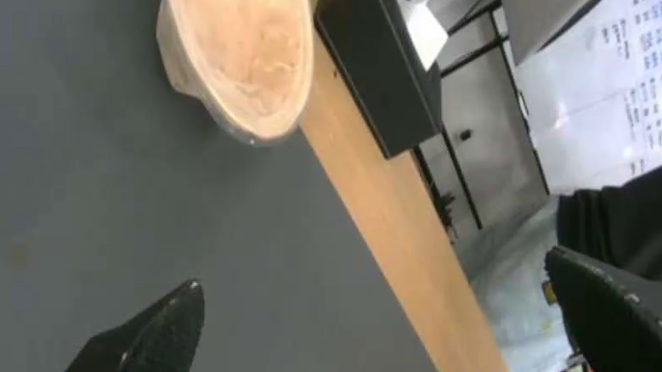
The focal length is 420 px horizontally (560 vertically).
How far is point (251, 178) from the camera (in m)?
0.376
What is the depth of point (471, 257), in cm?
132.1
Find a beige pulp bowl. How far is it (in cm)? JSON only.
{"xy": [236, 32], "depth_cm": 35.4}
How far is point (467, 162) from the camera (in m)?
2.969
